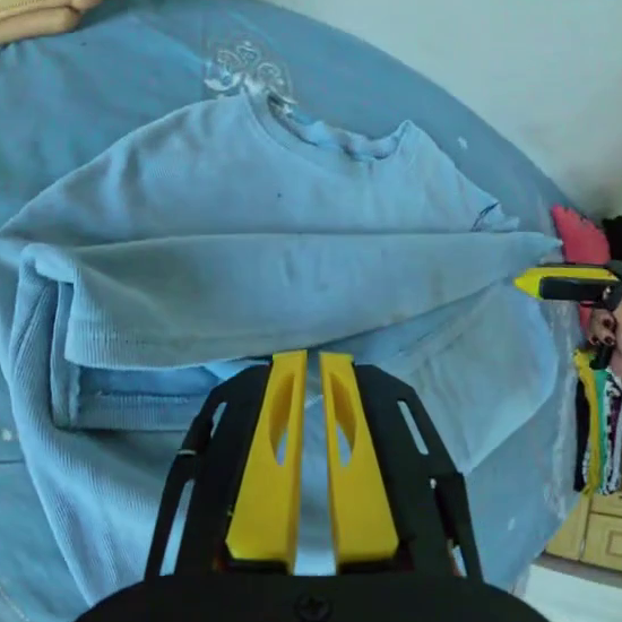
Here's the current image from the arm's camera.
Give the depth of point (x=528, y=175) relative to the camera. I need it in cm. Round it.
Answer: about 90 centimeters
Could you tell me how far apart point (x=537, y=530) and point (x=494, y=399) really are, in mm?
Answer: about 542 millimeters
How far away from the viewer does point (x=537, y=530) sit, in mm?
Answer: about 584 millimeters
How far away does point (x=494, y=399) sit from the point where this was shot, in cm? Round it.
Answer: about 47 centimeters
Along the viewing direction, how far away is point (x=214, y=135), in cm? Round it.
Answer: about 35 centimeters
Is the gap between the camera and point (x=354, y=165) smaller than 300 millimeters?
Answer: no
